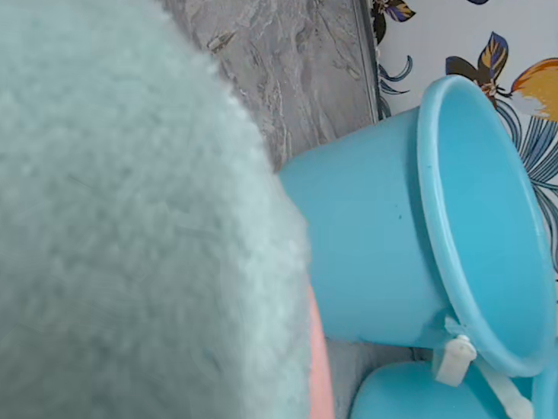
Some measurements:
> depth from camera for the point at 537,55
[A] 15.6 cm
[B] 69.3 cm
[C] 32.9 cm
B
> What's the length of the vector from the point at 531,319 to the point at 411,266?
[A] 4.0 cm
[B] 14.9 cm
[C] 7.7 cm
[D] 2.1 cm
B
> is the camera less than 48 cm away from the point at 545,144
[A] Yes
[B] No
B
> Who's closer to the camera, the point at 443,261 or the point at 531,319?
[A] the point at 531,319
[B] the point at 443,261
B
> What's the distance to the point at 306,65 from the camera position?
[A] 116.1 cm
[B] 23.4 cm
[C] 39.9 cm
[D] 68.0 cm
D
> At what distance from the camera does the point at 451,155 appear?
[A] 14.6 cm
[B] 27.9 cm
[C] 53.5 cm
C
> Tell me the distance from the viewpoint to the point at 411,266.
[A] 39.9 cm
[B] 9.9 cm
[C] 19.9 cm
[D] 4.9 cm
A
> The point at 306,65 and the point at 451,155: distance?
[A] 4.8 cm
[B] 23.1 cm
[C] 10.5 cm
B
